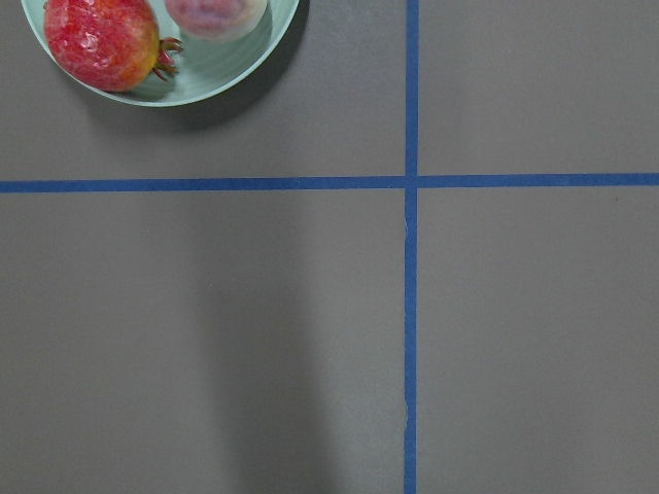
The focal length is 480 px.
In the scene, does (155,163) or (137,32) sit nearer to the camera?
(137,32)

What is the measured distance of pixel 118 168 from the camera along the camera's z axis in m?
0.403

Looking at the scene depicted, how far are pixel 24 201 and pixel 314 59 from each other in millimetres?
276

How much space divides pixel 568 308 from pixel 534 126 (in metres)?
0.152

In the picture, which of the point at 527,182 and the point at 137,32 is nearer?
the point at 137,32

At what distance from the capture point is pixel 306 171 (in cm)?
39.6

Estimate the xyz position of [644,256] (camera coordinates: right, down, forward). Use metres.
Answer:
(0.256, 0.009, 0.386)

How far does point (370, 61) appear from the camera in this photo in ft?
1.275

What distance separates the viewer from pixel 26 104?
1.327 feet

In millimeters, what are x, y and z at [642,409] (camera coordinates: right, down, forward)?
(259, 136, 392)

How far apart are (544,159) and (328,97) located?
0.183 meters

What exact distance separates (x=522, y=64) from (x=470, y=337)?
227mm

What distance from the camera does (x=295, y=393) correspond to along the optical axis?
40.6cm

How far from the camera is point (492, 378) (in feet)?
1.303

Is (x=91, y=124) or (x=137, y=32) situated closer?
(x=137, y=32)

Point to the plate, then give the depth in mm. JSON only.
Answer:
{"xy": [196, 81], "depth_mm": 383}

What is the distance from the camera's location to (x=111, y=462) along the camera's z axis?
41.6cm

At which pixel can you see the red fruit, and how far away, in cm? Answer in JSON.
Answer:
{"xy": [100, 44], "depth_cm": 33.3}

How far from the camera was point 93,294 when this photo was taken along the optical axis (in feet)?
1.343
